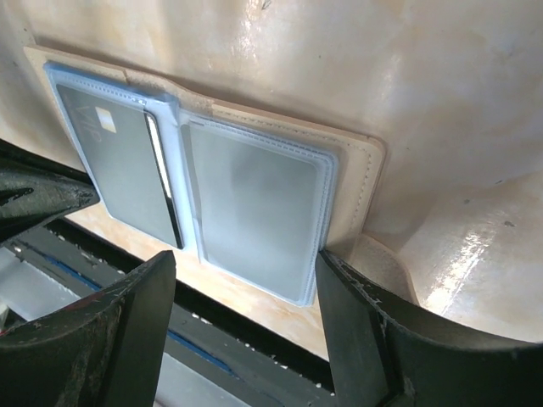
- farther target (the spot at pixel [45, 325], the spot at pixel [361, 294]): the spot at pixel [361, 294]
- the spot at pixel [191, 35] distance to camera: 11.8 centimeters
- front-most of the spot at pixel [49, 237], the spot at pixel [53, 140]: the spot at pixel [53, 140]
- lens-to-spot at pixel [188, 288] distance: 26.0 centimeters
- estimated depth of the spot at pixel [540, 154]: 9.2 centimeters
